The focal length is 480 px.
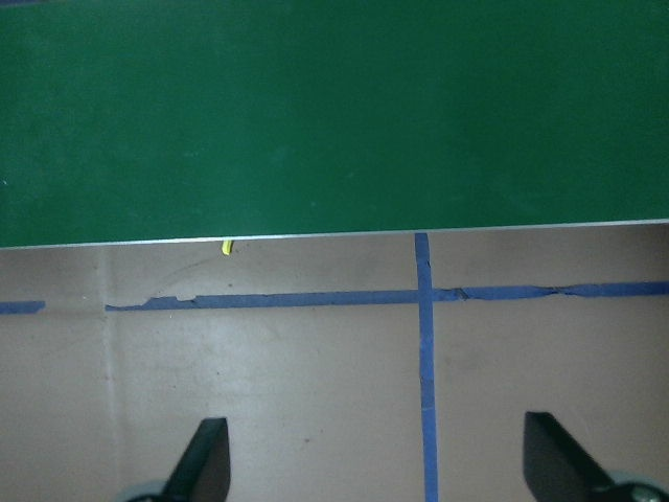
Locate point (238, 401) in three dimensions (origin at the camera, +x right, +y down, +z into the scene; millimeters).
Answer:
(-86, 130, 417)

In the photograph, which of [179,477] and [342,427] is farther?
[342,427]

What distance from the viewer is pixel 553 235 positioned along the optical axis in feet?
1.24

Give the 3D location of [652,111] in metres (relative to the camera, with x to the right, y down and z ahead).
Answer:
(0.171, -0.076, 0.262)

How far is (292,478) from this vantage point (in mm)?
414

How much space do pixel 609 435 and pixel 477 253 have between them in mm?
176

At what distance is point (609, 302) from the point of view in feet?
1.22

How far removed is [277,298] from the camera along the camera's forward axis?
16.03 inches

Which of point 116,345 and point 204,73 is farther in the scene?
point 116,345

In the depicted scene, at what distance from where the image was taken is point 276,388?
0.41m

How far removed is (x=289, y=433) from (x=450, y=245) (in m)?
0.21

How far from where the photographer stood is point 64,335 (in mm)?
439

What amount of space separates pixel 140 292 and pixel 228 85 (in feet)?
0.72

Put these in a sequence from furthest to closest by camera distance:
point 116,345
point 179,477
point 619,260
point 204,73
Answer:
point 116,345, point 619,260, point 204,73, point 179,477

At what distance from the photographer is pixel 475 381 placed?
1.277ft

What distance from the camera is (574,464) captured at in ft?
0.38

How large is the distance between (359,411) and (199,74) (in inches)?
11.14

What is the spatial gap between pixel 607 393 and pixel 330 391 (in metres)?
0.22

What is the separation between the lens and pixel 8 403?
45.1 centimetres

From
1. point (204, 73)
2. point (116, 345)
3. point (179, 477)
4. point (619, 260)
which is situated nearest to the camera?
point (179, 477)

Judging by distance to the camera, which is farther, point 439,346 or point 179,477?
point 439,346

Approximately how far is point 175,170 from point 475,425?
300 mm

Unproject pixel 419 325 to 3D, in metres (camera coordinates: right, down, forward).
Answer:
(0.066, 0.061, 0.392)
